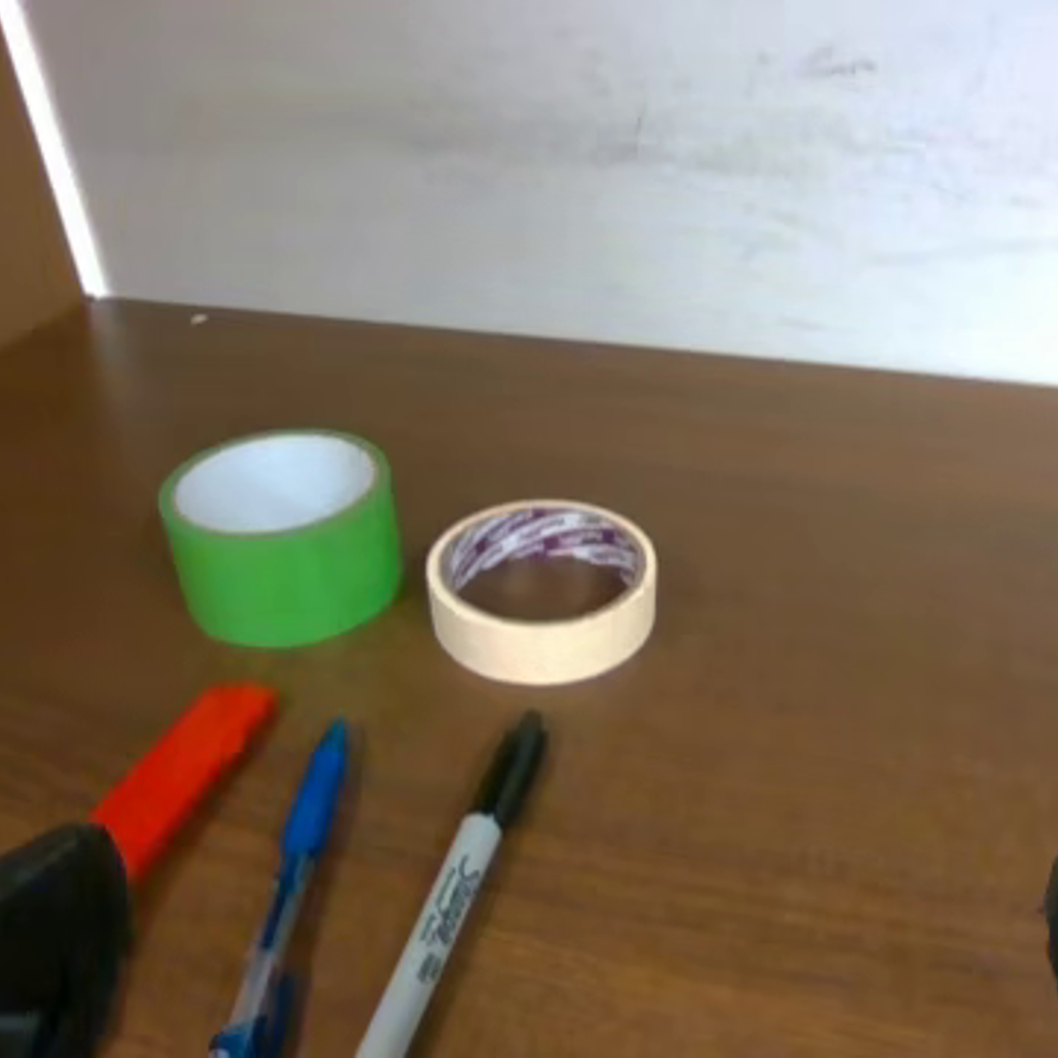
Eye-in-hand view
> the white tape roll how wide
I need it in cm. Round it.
Measured across, the white tape roll comes to 8 cm.
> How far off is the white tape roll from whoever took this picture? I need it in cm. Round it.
From where the picture was taken, the white tape roll is about 34 cm away.
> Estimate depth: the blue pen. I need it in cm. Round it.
In camera coordinates, the blue pen has a depth of 24 cm.
